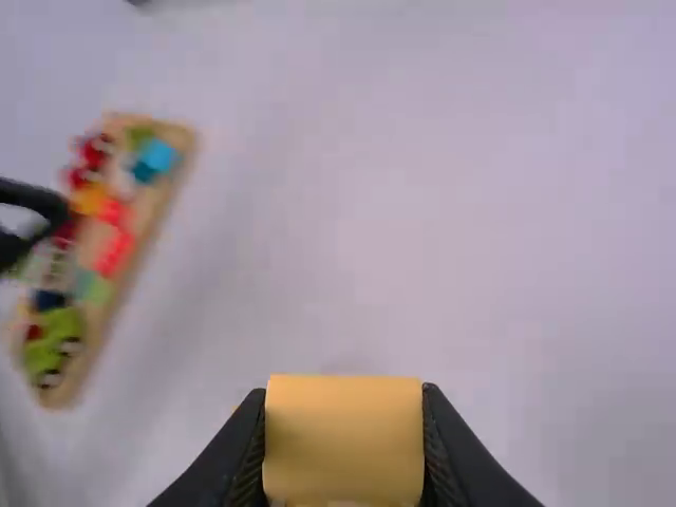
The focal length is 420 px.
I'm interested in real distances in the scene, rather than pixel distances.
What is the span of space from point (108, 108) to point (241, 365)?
1.814 feet

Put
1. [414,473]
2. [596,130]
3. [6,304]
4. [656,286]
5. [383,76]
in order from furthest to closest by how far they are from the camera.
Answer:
[6,304], [383,76], [596,130], [656,286], [414,473]

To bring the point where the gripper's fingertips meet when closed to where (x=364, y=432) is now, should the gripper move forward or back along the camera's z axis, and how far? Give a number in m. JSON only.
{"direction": "back", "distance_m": 0.025}

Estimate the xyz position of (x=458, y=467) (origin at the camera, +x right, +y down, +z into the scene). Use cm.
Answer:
(1.9, 3.2, 6.4)

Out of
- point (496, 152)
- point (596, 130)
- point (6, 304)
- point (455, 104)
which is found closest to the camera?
point (596, 130)

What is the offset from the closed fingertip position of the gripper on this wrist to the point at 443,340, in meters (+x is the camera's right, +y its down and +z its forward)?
(0.068, 0.019, 0.177)

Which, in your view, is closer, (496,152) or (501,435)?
(501,435)

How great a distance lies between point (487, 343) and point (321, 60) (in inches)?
12.78

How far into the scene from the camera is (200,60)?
1.834 feet

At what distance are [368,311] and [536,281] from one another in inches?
4.58

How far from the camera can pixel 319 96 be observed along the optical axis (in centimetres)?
40.8

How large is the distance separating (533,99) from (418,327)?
0.179 metres

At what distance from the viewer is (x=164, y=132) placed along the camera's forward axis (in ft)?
1.772

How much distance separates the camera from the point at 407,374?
278 mm

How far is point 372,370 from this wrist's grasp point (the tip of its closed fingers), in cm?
20.4

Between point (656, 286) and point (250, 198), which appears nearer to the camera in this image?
point (656, 286)

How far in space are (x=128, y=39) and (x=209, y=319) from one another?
0.602m

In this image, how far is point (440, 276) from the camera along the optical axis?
286mm

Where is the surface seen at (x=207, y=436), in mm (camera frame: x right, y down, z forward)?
(-114, 154, 356)

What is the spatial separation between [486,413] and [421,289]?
0.291 feet

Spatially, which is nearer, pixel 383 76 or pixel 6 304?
pixel 383 76

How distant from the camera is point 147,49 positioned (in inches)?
26.18

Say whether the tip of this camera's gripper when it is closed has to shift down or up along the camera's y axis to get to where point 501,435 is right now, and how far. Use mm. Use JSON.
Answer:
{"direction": "down", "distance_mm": 68}

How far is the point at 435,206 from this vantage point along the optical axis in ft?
0.998

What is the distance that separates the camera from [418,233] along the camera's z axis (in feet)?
1.000

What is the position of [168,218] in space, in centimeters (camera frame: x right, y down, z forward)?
(-20.1, -4.8, 48.7)

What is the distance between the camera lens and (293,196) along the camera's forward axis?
385mm
